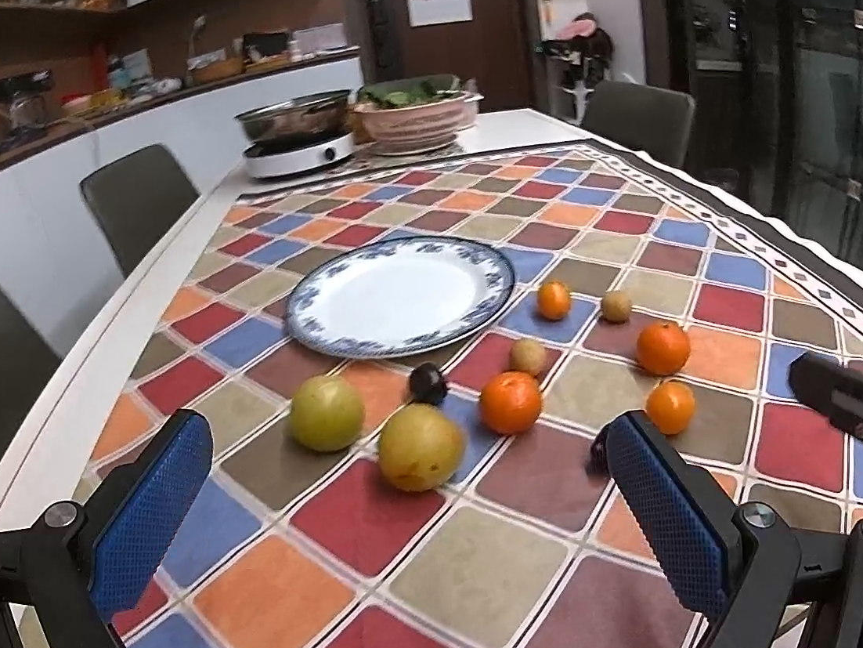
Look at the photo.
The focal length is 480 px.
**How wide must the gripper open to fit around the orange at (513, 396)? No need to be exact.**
~4 centimeters

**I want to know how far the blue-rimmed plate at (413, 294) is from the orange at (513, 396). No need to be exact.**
~20 centimeters

